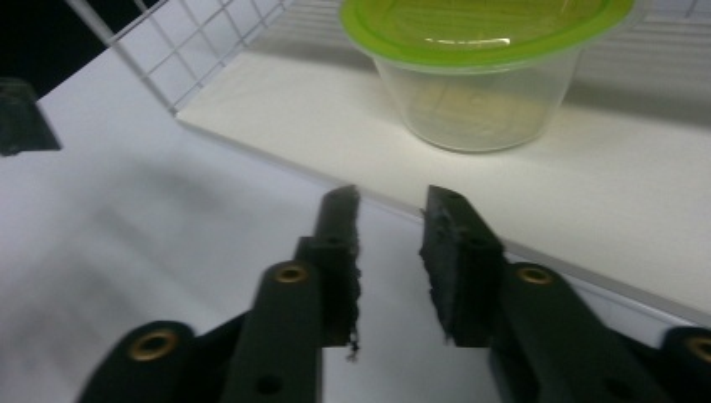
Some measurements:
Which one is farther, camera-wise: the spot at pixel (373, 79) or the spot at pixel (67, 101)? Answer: The spot at pixel (67, 101)
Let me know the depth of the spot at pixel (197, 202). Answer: 0.219m
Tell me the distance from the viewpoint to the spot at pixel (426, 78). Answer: 0.132m
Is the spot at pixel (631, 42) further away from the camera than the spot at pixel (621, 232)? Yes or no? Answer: Yes
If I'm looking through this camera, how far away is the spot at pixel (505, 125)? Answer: 0.149m
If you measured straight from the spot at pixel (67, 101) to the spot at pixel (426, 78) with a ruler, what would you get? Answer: 0.363m
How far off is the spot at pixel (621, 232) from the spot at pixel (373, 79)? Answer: 0.149m
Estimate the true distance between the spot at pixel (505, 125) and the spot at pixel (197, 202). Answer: 0.175m
